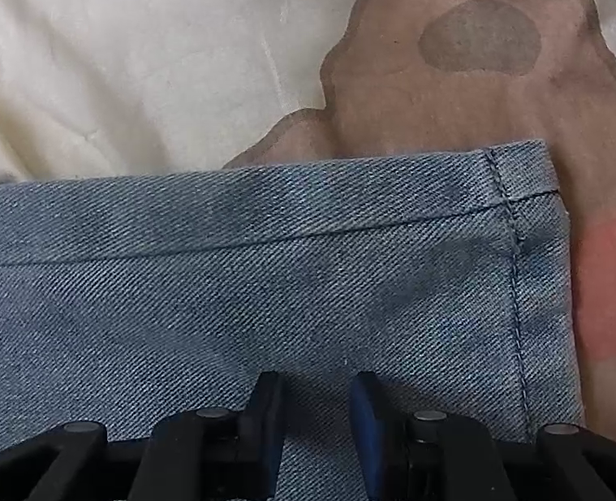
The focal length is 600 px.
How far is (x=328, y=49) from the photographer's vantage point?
152 mm

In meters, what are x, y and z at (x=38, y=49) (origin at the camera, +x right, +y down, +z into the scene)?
(-0.083, -0.061, 0.165)

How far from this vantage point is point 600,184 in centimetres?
13.4

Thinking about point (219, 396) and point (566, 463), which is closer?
point (566, 463)

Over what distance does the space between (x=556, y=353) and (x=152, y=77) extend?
0.127 meters

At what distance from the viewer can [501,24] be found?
141 millimetres

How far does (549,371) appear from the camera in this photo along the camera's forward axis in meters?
0.134

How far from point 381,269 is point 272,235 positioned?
27 millimetres

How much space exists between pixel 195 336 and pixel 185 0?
0.303 ft

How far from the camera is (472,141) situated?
0.146m

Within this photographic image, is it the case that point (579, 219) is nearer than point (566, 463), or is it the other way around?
point (566, 463)

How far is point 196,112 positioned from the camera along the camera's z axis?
0.508 feet

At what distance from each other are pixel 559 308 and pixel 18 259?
142mm

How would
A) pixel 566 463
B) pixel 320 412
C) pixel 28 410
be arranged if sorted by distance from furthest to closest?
pixel 28 410 > pixel 320 412 > pixel 566 463

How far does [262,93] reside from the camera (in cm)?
15.3

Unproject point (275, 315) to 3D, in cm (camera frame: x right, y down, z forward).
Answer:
(-0.8, 1.6, 14.4)

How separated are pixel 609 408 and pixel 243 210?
10.3cm

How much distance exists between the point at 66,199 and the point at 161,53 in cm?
4.8

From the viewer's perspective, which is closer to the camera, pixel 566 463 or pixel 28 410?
pixel 566 463

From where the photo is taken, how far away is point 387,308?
0.462 feet

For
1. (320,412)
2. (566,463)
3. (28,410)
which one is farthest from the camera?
(28,410)

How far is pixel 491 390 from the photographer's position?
13.7cm

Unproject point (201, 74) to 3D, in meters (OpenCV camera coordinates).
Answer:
(-0.029, -0.047, 0.155)
